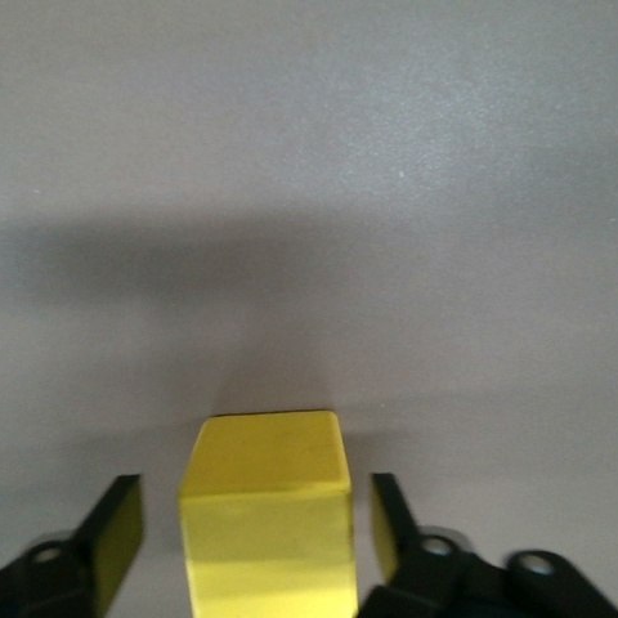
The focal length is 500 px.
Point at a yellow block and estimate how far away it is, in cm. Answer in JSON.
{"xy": [267, 486], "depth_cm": 14.0}
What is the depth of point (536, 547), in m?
0.194
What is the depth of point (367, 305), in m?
0.173
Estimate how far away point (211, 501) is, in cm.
13.7
